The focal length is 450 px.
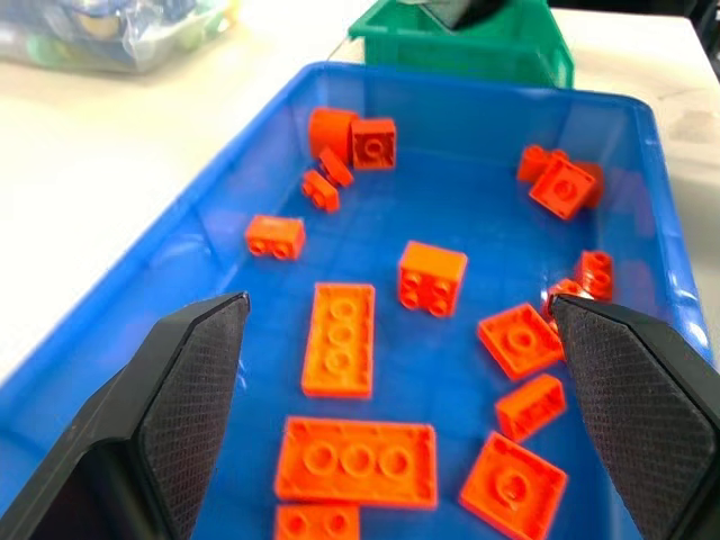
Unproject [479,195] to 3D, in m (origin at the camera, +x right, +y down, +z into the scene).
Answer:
(0.079, -0.051, 0.293)

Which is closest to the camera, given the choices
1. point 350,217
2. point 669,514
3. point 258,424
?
point 669,514

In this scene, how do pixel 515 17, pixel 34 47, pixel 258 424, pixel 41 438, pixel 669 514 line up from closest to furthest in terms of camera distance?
pixel 669 514 → pixel 41 438 → pixel 258 424 → pixel 515 17 → pixel 34 47

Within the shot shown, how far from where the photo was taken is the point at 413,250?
0.223m

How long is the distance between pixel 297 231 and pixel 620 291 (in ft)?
0.557

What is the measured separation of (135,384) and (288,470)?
0.119 meters

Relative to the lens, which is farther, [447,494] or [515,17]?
[515,17]

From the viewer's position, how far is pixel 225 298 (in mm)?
91

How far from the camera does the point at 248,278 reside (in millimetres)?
248

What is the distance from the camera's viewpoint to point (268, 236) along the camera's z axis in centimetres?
25.0

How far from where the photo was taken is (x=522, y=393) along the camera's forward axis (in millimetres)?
185

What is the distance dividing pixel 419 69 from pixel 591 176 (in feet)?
0.460

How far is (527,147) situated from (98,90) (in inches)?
15.82

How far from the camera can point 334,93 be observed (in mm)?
321

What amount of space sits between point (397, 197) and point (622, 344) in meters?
0.231

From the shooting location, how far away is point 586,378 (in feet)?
0.278

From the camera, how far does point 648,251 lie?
0.642 feet

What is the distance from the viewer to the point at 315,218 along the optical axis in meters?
0.282

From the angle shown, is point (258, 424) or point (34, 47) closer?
point (258, 424)

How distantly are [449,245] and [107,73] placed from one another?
41.5 centimetres

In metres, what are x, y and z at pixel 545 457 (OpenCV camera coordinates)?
(0.074, 0.075, 0.176)

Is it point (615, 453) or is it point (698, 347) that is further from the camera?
point (698, 347)

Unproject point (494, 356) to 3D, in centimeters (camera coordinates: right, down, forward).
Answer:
(6.2, 3.9, 20.4)
